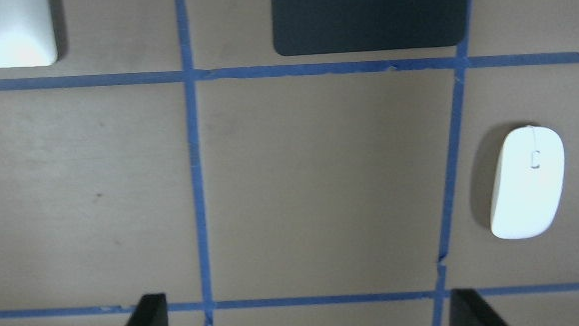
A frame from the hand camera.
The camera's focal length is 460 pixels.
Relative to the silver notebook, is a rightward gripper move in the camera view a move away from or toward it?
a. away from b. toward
a. away from
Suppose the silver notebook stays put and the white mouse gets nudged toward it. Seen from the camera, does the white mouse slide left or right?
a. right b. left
b. left
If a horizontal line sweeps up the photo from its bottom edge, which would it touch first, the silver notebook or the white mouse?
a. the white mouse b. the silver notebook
a. the white mouse
